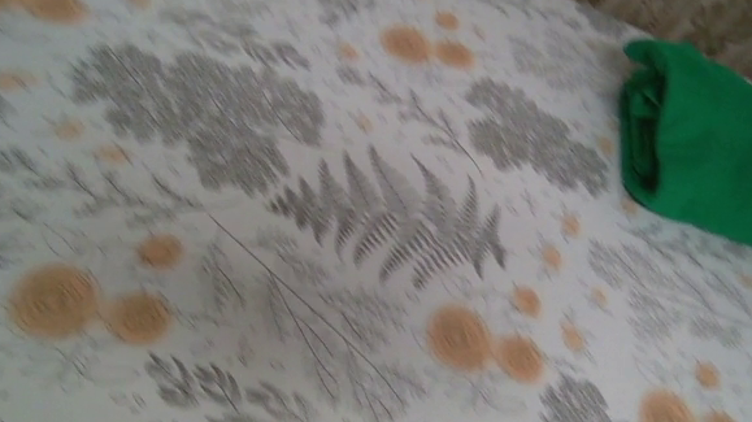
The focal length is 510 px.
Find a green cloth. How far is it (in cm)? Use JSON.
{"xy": [700, 130], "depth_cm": 36.0}
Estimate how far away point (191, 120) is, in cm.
31.3
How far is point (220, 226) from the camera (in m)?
0.288
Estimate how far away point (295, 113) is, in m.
0.337
